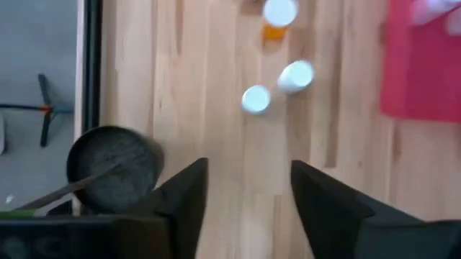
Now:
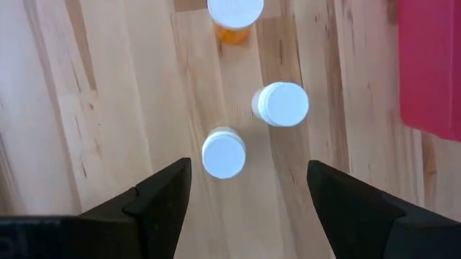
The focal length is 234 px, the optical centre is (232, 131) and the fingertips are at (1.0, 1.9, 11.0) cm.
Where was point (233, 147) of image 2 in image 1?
[263, 94]
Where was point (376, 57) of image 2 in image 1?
[367, 65]
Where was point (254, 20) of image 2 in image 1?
[289, 24]
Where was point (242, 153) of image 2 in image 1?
[268, 98]
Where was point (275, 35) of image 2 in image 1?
[300, 40]
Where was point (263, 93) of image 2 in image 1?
[287, 67]
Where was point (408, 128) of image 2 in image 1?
[384, 118]
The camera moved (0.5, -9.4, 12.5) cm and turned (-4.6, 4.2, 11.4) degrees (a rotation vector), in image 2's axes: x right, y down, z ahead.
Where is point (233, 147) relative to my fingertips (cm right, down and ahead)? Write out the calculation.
Match in image 1: (263, 94)
Lens distortion: small
With the camera's turn undone = (263, 94) rotated by (4.6, -4.2, -11.4) degrees = (236, 71)
Parallax in y = 71 - 147 = -76 px
Pixels from centre = 71 - 131 = -60 px
Depth = (focal length * move down - pixels from centre * move ahead) / parallax = (234 * (-9.4) - (-60) * 12.5) / (-76) = (-2199.6 - (-750)) / (-76) = -1449.6 / (-76) = 19.1 cm
Right of the camera = (x - centre x) * depth / focal length = (233 - 232) * 19.1 / 234 = 0.1 cm
Down from the camera = (y - centre y) * depth / focal length = (147 - 131) * 19.1 / 234 = 1.3 cm
From the fingertips = (right, down, depth) - fingertips = (0.1, 1.3, 19.1) - (1.0, 1.9, 11.0) = (-0.9, -0.6, 8.1) cm
Between the fingers? no
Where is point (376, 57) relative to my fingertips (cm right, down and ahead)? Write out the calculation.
Match in image 1: (367, 65)
Lens distortion: small
With the camera's turn undone = (367, 65) rotated by (4.6, -4.2, -11.4) degrees = (332, 23)
Parallax in x = 332 - 376 = -44 px
Pixels from centre = 332 - 232 = 100 px
Depth = (focal length * move right - pixels from centre * move ahead) / parallax = (234 * 0.5 - 100 * 12.5) / (-44) = (117 - 1250) / (-44) = -1133 / (-44) = 25.8 cm
Right of the camera ~ 16.1 cm
Down from the camera ~ -8.3 cm
From the fingertips = (right, down, depth) - fingertips = (16.1, -8.3, 25.8) - (1.0, 1.9, 11.0) = (15.1, -10.2, 14.8) cm
Between the fingers? no
